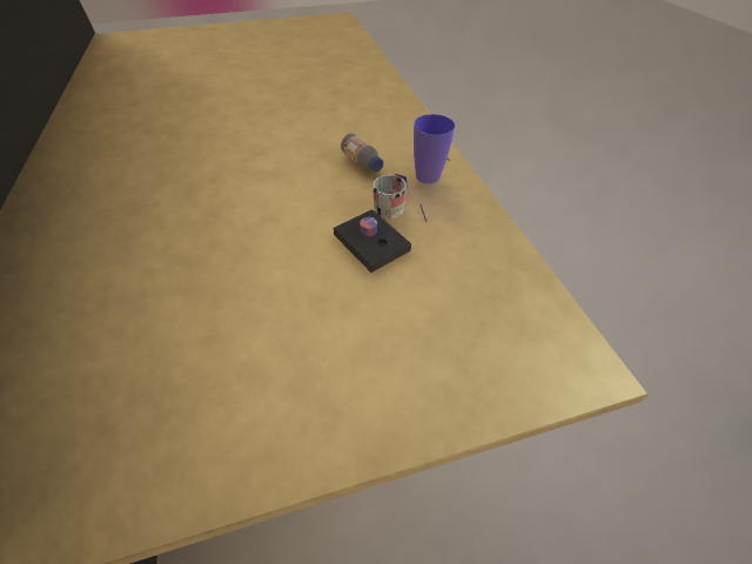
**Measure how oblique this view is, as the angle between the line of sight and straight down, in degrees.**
About 40 degrees

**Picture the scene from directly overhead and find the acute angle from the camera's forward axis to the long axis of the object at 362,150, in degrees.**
About 37 degrees

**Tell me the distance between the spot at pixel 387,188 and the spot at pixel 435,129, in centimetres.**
About 16.7 centimetres

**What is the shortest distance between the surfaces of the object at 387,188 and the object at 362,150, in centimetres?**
About 8.1 centimetres

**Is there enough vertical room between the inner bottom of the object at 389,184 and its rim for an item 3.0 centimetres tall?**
Yes

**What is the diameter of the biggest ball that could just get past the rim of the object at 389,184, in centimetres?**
About 5.7 centimetres

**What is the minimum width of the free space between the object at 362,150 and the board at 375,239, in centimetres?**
About 12.9 centimetres

